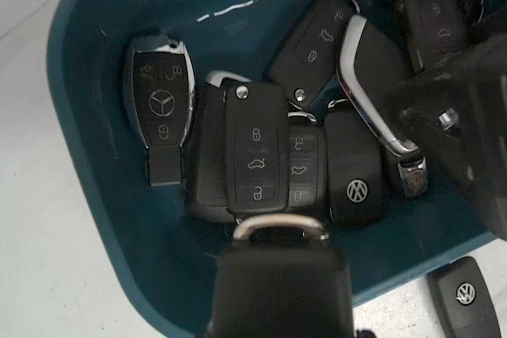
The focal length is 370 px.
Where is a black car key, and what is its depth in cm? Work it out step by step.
Position in the image: (459, 291)
Opposite edges: (441, 323), (492, 303)
Span in pixels = √((492 - 441)² + (323 - 303)²) = 55 px
Physical span ≈ 3.4 cm
Distance = focal length × physical span / span in pixels = 370 × 3.4 / 55 = 22.9 cm
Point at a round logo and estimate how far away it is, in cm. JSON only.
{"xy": [357, 186], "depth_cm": 20.7}
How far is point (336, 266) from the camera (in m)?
0.09
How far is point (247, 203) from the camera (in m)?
0.18
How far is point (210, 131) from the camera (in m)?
0.19
